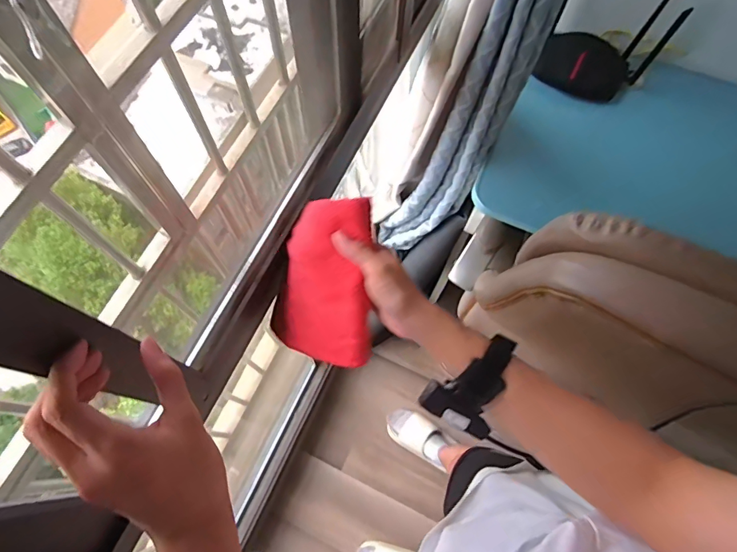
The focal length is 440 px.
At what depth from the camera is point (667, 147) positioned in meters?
0.958

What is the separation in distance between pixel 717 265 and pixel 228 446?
53.06 inches

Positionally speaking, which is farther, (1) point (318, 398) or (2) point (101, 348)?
(1) point (318, 398)

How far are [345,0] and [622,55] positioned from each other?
0.814 meters

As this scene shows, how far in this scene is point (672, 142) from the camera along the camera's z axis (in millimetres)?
953

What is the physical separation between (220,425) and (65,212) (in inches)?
43.37

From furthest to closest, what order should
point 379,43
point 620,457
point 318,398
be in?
point 318,398, point 379,43, point 620,457

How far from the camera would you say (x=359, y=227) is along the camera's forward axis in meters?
0.450

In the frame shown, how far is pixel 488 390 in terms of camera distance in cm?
41.8

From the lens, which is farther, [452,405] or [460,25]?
[460,25]

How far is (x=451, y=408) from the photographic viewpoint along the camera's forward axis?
448 mm

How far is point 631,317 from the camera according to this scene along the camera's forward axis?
48.9cm

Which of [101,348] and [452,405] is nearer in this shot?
[101,348]

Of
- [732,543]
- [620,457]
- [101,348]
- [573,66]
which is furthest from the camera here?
[573,66]

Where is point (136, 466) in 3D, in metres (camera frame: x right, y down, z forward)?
(-0.127, 0.104, 0.232)

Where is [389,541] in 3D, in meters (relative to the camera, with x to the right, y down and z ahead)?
(0.057, 0.775, 1.294)

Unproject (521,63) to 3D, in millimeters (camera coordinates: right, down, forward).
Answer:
(233, -329, 704)

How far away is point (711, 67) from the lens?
3.828 ft

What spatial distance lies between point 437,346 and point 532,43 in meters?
0.509

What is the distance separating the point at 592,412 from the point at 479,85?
0.564 metres

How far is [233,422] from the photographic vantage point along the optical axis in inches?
56.26

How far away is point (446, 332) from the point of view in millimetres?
422

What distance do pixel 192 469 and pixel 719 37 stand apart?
1414 millimetres
